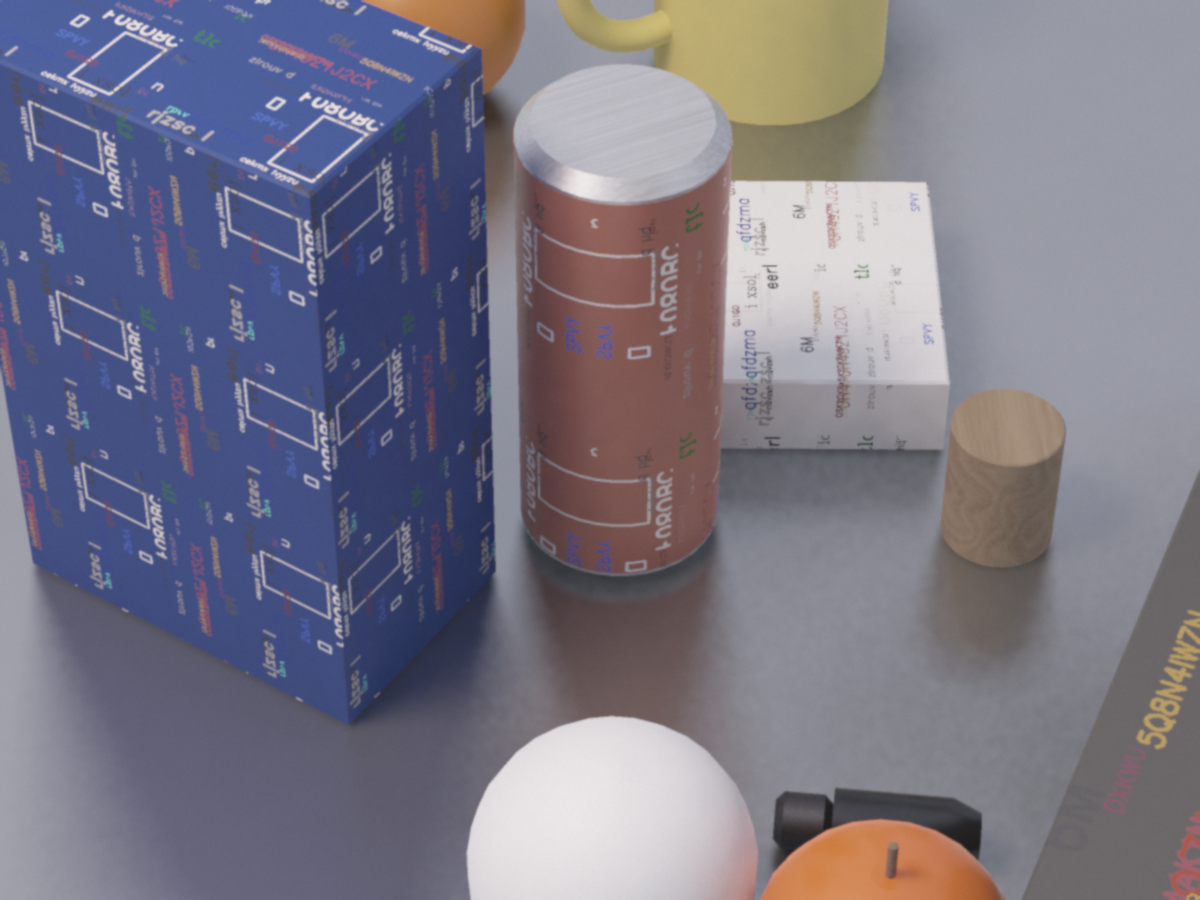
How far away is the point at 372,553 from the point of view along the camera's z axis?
795 mm

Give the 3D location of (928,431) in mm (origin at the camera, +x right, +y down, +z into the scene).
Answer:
(90, -5, 891)

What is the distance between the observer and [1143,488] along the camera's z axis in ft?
2.90

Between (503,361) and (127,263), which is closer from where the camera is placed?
(127,263)

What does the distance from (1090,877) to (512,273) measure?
1.127 feet

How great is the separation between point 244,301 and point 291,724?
132 mm

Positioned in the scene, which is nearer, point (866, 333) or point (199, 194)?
point (199, 194)

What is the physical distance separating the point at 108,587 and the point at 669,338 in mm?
165

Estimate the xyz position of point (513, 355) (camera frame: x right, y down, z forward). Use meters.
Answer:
(-0.025, -0.027, 0.925)

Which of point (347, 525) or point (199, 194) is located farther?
point (347, 525)

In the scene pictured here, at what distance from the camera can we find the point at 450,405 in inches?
31.50

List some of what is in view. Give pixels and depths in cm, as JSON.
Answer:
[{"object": "box", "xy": [833, 318], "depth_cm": 89.7}]

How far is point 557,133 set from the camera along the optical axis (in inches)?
30.76

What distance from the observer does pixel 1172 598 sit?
2.364 feet

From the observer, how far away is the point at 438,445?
80.3 centimetres

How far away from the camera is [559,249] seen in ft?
2.58

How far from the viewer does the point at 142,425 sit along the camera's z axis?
79.4 cm

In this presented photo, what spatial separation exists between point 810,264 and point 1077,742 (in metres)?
0.17
